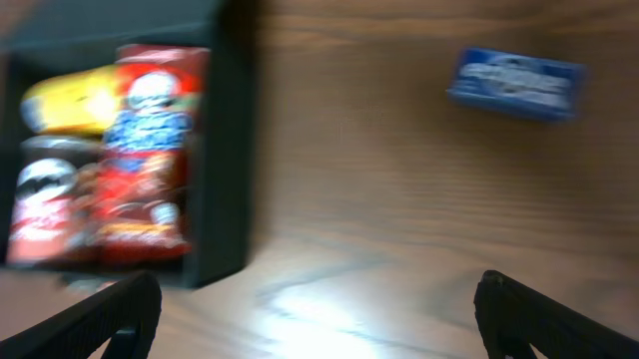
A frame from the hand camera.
1. Along the gripper's forward direction, how far do the fingertips have left to the blue Eclipse gum pack located at (x=524, y=86)? Measure in cm. Use a full sentence.
Only counting the approach direction, the blue Eclipse gum pack located at (x=524, y=86) is forward of the fingertip plane by 15.8 centimeters.
2. Along the gripper's forward direction, how far do the fingertips have left to the red biscuit pack located at (x=138, y=209)? Measure in cm. Use a full sentence.
Only counting the approach direction, the red biscuit pack located at (x=138, y=209) is forward of the fingertip plane by 10.9 centimeters.
3. Please give the horizontal and the vertical move that line up the jaws with the blue Eclipse gum pack located at (x=524, y=86). Measure in cm. Use a full sentence.
The end effector points straight at the blue Eclipse gum pack located at (x=524, y=86) after shifting 14.3 centimeters right and 3.7 centimeters up.
4. is the red biscuit pack located at (x=138, y=209) more right than the gripper fingers
No
